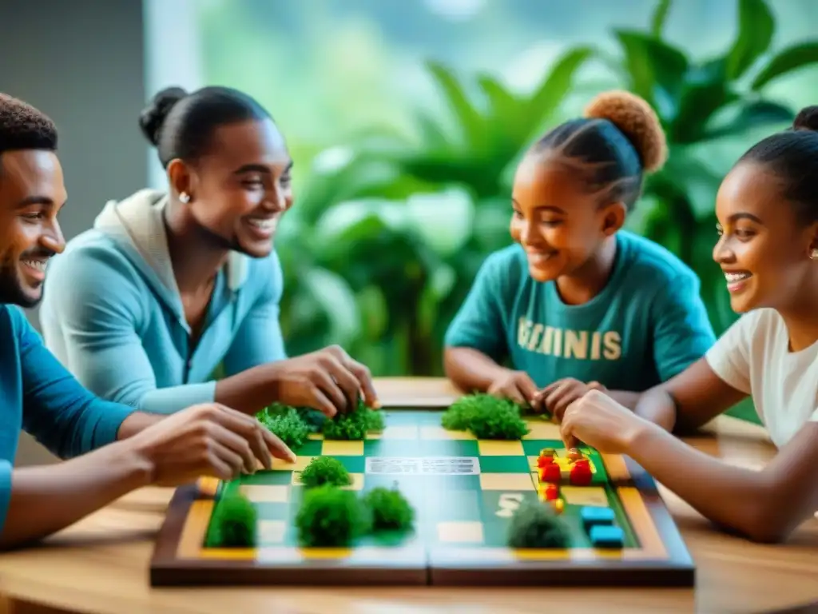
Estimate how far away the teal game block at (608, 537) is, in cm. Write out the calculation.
Edge pixels: (589, 535), (624, 536)
Physical span ≈ 4.3 cm
Apparent span = sqrt((624 - 589)^2 + (536 - 535)^2) = 35 px
Focal length ≈ 1110 px
Depth = focal length * physical span / apparent span = 1110 * 4.3 / 35 = 136.4 cm
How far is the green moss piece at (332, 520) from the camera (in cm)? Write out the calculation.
Edge pixels: (295, 519), (368, 519)
Physical span ≈ 8.9 cm
Apparent span = 368 - 295 = 73 px
Depth = focal length * physical span / apparent span = 1110 * 8.9 / 73 = 135.3 cm
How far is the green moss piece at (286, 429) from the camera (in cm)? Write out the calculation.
Edge pixels: (266, 407), (306, 440)
Physical span ≈ 8.3 cm
Apparent span = sqrt((306 - 266)^2 + (440 - 407)^2) = 52 px
Depth = focal length * physical span / apparent span = 1110 * 8.3 / 52 = 177.2 cm
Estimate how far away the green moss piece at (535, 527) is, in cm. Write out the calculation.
Edge pixels: (507, 535), (569, 534)
Physical span ≈ 7.5 cm
Apparent span = sqrt((569 - 507)^2 + (535 - 534)^2) = 62 px
Depth = focal length * physical span / apparent span = 1110 * 7.5 / 62 = 134.3 cm
